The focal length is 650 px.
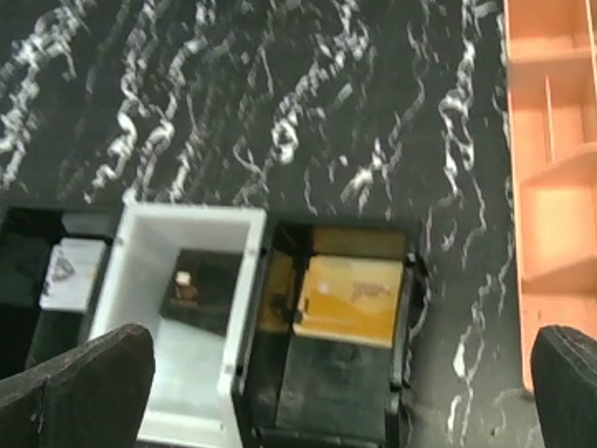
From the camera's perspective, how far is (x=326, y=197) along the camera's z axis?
585mm

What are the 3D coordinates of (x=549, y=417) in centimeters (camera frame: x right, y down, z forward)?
(5.2, 4.0, 12.9)

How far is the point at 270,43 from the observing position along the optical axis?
2.200ft

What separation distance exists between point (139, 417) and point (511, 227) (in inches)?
17.35

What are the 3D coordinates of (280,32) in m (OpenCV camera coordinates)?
(-0.016, -0.192, 0.673)

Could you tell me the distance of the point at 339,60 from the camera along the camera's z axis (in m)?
0.639

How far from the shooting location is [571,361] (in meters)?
0.116

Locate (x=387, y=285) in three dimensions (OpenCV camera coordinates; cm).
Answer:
(7.3, 5.0, 52.6)

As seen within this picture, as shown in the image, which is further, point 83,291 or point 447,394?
point 83,291

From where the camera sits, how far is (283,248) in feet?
1.684

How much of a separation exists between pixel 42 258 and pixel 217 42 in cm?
27.4

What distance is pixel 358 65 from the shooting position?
631 millimetres

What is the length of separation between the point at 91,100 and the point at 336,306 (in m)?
0.358

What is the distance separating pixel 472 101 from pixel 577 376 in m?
0.501

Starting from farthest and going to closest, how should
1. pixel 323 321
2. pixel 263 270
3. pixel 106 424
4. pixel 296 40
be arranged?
pixel 296 40, pixel 323 321, pixel 263 270, pixel 106 424

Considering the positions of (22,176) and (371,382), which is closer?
(371,382)

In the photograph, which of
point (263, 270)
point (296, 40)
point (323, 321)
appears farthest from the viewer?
point (296, 40)

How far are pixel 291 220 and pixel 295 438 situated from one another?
0.161m

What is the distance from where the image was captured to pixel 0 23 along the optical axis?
791 mm

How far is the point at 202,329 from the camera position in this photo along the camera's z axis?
563 mm

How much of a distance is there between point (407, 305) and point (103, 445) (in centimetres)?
35.0

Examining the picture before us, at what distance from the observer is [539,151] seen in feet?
1.676
